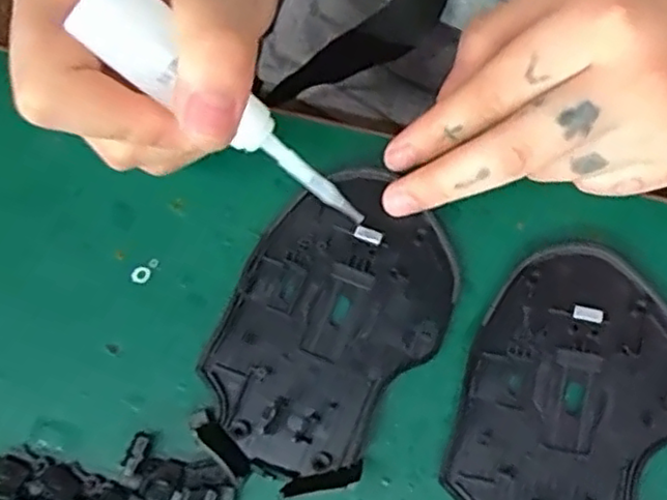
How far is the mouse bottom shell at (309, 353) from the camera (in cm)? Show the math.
Endpoints: (390, 174), (217, 456)
True span: about 11.8 cm
Span in the image = sqrt((390 - 217)^2 + (456 - 174)^2) = 331 px
Focal length: about 690 px
Distance = focal length * true span / span in the image = 690 * 11.8 / 331 = 24.6 cm
